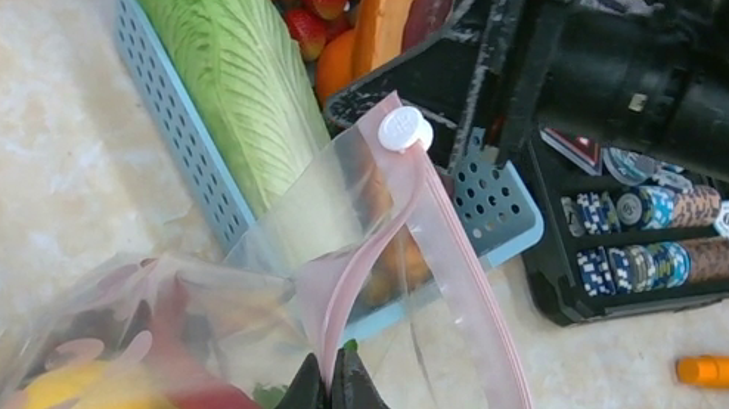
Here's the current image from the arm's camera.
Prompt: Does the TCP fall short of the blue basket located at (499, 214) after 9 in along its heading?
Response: Yes.

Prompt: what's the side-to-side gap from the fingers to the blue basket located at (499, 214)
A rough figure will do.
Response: Roughly 5 in to the right.

